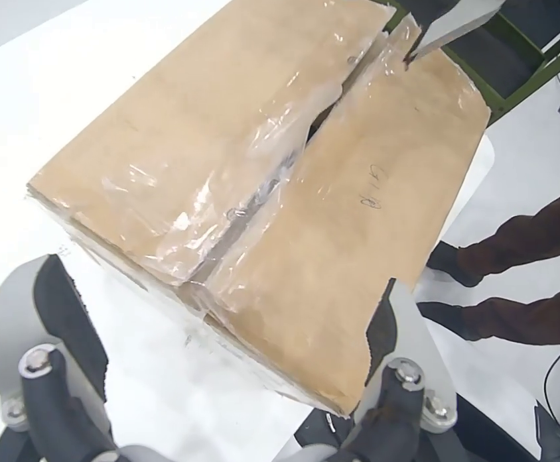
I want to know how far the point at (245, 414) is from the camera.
30.6cm
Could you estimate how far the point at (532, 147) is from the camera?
166.8cm
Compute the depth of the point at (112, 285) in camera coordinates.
31.4cm
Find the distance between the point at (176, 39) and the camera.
46.3cm
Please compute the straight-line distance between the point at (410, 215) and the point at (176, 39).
42.2cm
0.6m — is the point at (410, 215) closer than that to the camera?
yes
